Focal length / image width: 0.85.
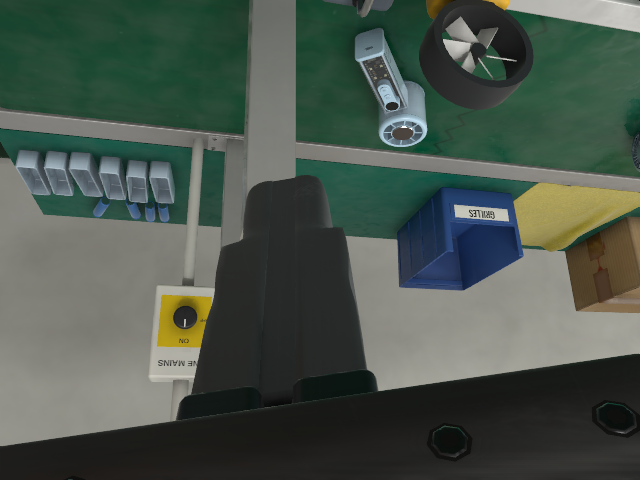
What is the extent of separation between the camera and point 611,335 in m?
2.492

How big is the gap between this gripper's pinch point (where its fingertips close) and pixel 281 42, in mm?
349

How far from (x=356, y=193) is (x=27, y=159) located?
21.40 inches

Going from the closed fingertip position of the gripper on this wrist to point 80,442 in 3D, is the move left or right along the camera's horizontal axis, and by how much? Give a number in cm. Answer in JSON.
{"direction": "left", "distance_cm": 2.2}

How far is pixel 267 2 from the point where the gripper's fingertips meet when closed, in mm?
379

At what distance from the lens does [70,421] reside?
1.879 metres

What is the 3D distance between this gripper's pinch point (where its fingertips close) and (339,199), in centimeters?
88.5

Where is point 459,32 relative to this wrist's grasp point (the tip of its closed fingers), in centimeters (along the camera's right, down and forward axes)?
(11.4, -15.4, 26.8)

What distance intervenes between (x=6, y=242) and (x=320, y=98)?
1751mm

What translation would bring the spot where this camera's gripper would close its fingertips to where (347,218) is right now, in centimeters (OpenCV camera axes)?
(6.3, -3.9, 96.8)

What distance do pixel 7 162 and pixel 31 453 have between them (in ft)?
7.904

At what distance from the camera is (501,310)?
7.900ft

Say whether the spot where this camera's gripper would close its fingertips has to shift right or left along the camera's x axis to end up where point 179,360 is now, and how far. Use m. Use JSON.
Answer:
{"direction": "left", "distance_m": 0.169}

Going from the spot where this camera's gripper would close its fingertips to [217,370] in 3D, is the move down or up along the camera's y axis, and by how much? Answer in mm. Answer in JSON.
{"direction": "down", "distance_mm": 26}

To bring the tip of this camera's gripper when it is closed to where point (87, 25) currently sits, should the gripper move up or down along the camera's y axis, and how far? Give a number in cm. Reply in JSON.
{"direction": "up", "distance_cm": 23.3}

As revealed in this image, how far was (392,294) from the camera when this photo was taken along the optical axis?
7.600 feet

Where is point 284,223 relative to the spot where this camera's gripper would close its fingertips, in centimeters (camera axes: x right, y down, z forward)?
(-0.1, 0.1, -2.8)

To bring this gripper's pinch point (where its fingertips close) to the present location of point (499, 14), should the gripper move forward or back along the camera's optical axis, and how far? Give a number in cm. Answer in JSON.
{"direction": "forward", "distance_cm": 26.6}

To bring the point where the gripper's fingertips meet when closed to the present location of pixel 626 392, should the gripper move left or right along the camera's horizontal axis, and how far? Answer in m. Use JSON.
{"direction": "right", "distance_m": 0.041}

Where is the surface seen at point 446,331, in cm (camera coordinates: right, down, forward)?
(53.3, 38.6, 231.4)
